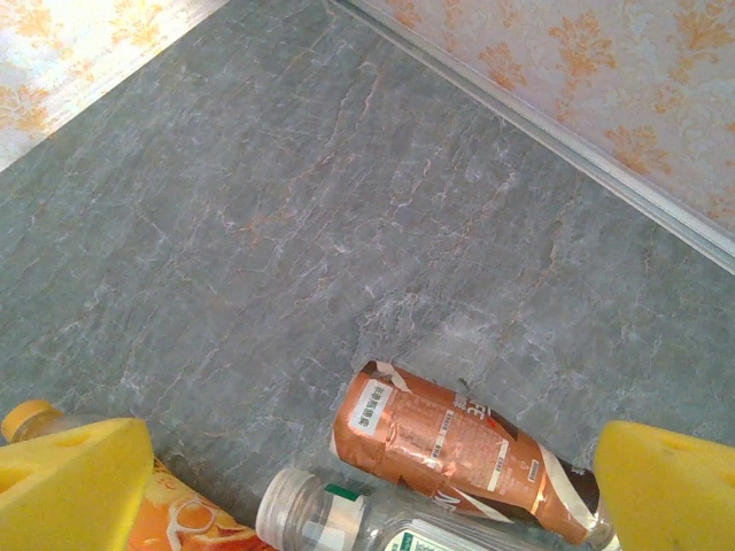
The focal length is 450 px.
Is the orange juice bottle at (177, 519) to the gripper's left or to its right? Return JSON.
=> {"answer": "left"}
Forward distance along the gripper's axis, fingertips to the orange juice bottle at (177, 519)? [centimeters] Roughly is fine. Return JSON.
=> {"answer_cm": 9}
